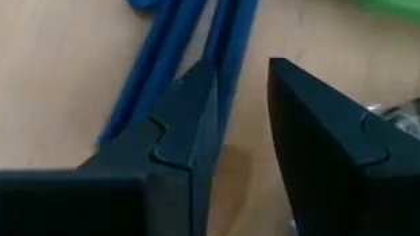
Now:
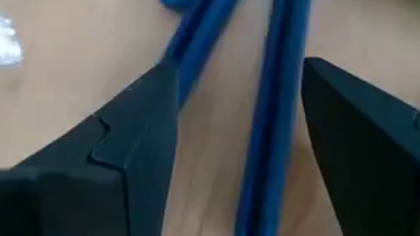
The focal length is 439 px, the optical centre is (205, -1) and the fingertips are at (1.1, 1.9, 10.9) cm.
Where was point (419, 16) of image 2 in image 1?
[353, 21]
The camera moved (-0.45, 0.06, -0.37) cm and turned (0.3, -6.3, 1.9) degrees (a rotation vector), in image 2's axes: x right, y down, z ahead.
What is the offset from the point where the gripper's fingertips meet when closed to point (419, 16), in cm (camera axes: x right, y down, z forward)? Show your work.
Same point in image 1: (353, 21)
Lens distortion: small
Corrected for the turn = (353, 21) rotated by (-0.3, 6.3, -1.9) degrees = (410, 18)
Shift in x = 410 - 419 = -9 px, too small to triangulate
Depth by eye ~ 11.9 cm
Right of the camera = (x - centre x) * depth / focal length = (419 - 205) * 11.9 / 439 = 5.8 cm
Down from the camera = (y - centre y) * depth / focal length = (16 - (-1)) * 11.9 / 439 = 0.5 cm
From the fingertips = (right, down, depth) - fingertips = (5.8, 0.5, 11.9) - (1.1, 1.9, 10.9) = (4.7, -1.4, 1.0) cm
Would closing now pinch that exact spot? maybe
